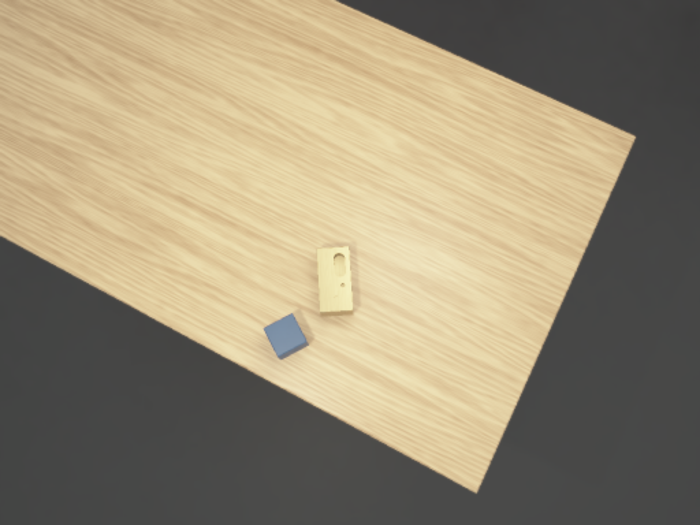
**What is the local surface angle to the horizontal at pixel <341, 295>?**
1°

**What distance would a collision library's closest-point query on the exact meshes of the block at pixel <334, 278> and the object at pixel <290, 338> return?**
3 centimetres

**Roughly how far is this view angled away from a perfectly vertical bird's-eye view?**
14°

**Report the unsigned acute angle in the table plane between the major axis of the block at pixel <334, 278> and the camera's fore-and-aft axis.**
3°

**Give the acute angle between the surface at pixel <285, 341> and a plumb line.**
90°

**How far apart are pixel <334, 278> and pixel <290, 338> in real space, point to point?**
10 centimetres

